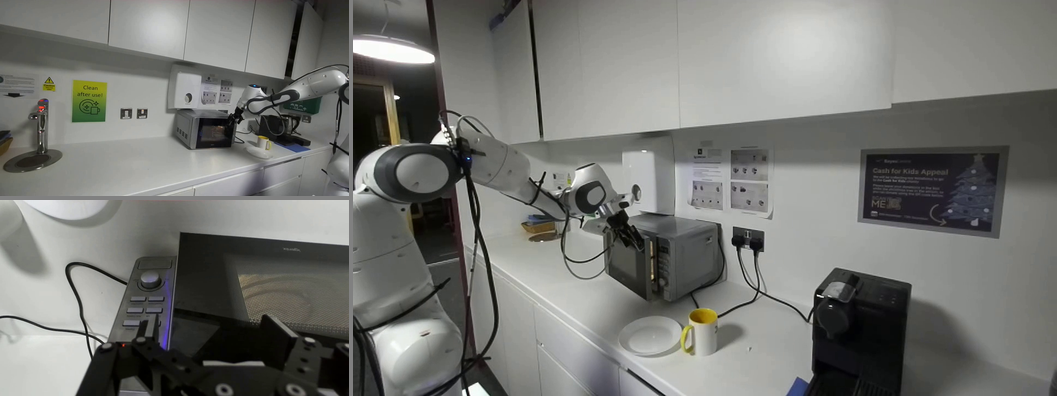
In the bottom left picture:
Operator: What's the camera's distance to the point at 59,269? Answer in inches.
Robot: about 16.4 inches
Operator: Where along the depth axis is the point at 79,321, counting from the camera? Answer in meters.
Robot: about 0.562 meters
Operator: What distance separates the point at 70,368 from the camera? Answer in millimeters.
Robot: about 554 millimeters
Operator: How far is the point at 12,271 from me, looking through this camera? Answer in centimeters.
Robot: about 43.5 centimeters
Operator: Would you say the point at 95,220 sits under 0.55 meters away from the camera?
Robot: yes
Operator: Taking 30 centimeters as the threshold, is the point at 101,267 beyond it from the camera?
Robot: yes
